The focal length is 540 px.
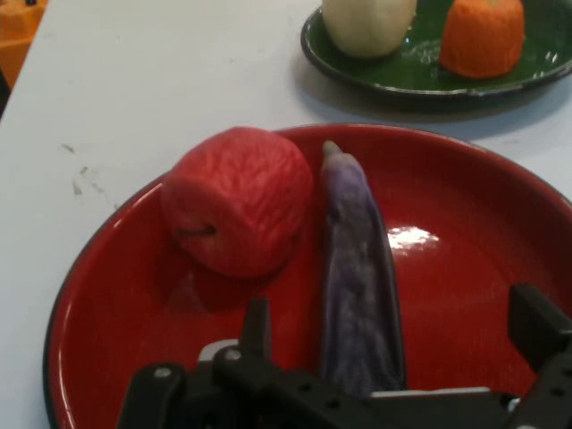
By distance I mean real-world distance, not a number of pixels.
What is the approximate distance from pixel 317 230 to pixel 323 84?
0.18 metres

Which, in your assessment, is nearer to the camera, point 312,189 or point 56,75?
point 312,189

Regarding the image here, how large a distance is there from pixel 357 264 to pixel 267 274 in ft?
0.20

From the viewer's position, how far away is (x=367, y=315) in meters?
0.21

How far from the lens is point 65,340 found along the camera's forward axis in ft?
0.73

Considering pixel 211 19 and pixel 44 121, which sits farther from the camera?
pixel 211 19

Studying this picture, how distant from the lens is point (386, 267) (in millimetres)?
233

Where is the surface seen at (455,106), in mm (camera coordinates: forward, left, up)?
(370, -115, 73)

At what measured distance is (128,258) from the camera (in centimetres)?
27.1

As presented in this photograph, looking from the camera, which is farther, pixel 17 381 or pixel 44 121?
pixel 44 121

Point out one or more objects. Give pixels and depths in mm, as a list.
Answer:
- purple eggplant (357, 278): 229 mm

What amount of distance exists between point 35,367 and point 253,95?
25.9cm

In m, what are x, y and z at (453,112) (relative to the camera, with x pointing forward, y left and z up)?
(0.380, -0.116, 0.071)

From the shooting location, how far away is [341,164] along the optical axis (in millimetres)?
291

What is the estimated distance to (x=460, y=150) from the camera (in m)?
0.29

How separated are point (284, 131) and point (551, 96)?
207 mm

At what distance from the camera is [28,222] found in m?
0.34

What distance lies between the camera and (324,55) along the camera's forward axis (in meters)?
0.43
